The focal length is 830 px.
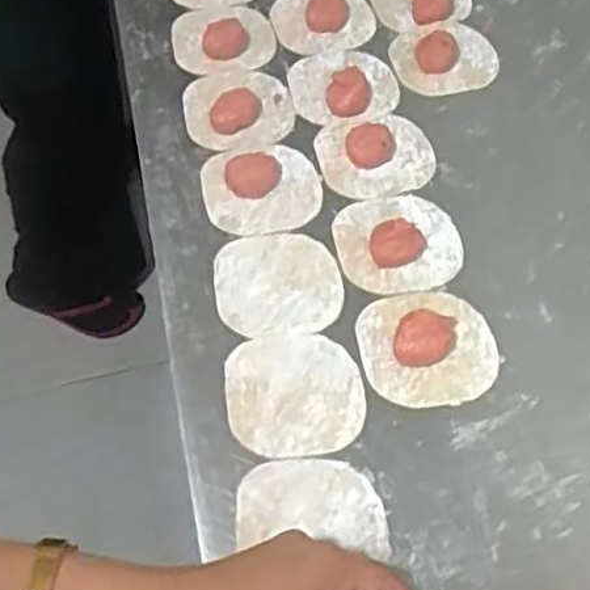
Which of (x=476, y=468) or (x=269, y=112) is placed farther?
(x=269, y=112)

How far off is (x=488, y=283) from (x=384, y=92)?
0.601 ft

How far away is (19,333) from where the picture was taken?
145.5 centimetres

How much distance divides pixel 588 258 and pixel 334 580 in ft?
0.957

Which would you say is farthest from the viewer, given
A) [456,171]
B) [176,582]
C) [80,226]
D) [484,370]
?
[80,226]

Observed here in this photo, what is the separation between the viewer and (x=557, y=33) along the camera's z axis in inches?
27.04

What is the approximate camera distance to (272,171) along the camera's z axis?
2.023 feet

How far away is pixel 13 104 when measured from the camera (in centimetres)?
126.2

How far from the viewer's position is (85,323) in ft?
4.742

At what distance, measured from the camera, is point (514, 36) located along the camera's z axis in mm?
687

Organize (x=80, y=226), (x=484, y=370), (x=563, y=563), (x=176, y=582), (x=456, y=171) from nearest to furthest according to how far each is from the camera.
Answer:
(x=176, y=582), (x=563, y=563), (x=484, y=370), (x=456, y=171), (x=80, y=226)

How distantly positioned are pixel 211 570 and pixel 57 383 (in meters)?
1.053

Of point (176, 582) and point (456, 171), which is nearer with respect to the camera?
point (176, 582)

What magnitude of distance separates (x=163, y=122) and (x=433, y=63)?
0.226 m

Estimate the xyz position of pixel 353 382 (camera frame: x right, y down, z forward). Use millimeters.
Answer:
(38, 53, 555)

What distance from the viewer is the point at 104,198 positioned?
1.393m

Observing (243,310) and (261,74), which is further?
(261,74)

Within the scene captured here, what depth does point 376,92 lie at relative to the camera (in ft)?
2.165

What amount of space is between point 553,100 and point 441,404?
0.905ft

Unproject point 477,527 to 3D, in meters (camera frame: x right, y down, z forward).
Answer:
(0.106, 0.132, 0.514)

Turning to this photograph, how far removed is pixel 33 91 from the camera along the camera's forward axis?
1.237 metres

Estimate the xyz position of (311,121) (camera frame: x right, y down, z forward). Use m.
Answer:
(0.013, -0.139, 0.649)

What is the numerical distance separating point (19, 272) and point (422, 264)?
1030 millimetres
